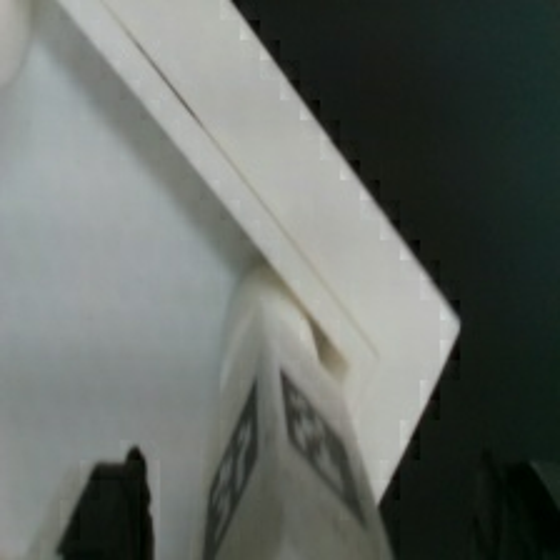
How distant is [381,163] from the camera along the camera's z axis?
0.150m

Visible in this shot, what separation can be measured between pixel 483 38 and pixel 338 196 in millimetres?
72

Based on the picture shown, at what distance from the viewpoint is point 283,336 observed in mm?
107

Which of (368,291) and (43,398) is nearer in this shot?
(368,291)

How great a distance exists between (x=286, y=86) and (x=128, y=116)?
58 millimetres

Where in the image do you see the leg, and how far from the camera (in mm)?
[281, 438], 78 mm

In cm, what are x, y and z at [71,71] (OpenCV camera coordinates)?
(-7.1, -3.8, 13.2)

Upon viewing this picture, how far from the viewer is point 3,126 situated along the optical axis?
13.3cm

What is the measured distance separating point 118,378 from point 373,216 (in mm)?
100

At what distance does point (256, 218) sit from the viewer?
0.394 feet

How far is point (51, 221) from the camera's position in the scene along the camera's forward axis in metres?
0.139

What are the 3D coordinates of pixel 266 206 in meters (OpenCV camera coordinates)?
(-0.005, -0.012, 0.120)

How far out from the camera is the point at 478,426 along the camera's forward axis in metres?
0.173

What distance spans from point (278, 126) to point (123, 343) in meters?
0.077

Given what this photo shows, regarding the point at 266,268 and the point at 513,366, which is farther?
the point at 513,366

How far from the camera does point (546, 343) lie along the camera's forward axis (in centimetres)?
17.0

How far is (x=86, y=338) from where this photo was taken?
0.147 meters

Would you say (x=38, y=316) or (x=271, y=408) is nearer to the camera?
(x=271, y=408)
